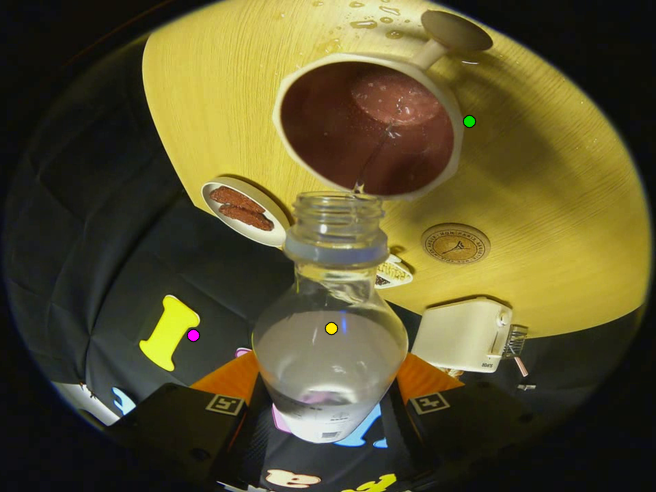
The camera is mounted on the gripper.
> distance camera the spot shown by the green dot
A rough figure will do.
Roughly 5 inches
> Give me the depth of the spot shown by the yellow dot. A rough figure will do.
Roughly 3 inches
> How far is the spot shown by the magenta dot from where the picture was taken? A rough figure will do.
Roughly 22 inches
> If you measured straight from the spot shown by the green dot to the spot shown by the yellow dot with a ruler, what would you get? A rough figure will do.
Roughly 7 inches
